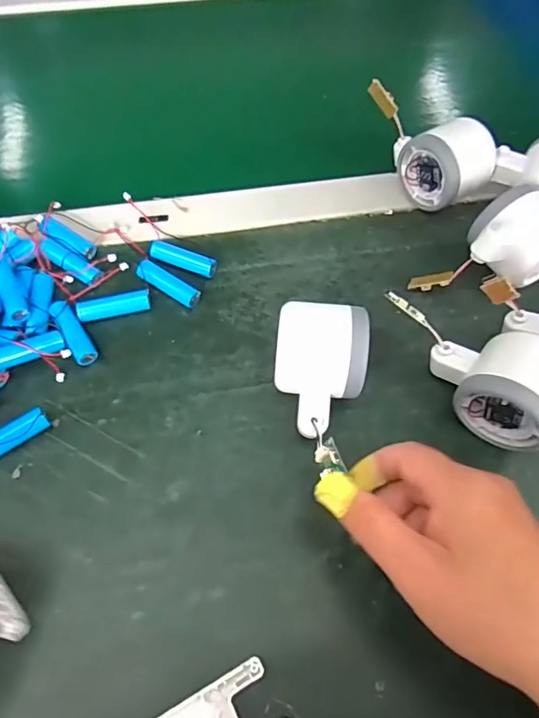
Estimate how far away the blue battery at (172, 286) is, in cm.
37.6
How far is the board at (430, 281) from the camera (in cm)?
38.0
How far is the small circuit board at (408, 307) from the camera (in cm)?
32.1
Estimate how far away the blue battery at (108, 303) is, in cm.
36.5
